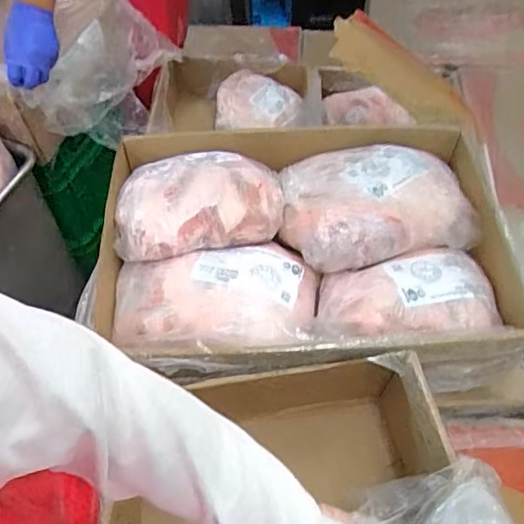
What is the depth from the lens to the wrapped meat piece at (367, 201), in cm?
82.3
